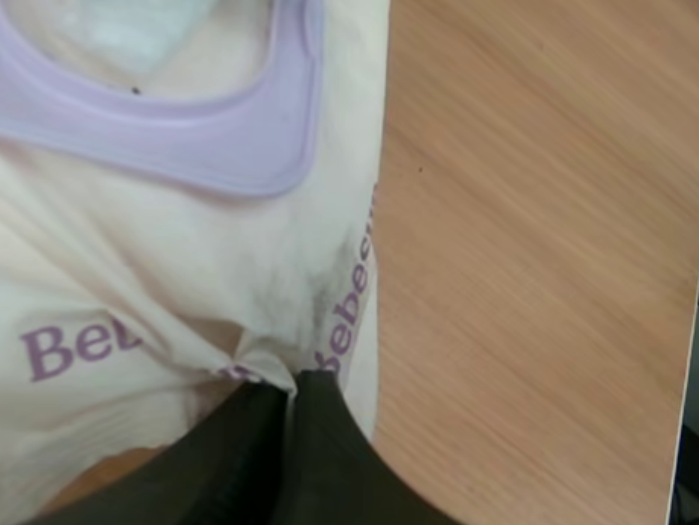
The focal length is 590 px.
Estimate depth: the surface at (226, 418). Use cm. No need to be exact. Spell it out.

Ten centimetres.

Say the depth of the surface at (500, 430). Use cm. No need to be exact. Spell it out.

Twenty centimetres.

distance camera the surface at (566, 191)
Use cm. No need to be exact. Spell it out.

Twenty-seven centimetres.

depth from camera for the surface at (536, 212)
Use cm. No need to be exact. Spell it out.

Twenty-five centimetres.

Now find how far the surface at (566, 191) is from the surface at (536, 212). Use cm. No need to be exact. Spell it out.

Three centimetres.

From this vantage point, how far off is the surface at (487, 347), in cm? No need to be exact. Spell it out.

Twenty-one centimetres.

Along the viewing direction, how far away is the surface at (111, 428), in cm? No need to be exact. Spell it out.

Thirteen centimetres.

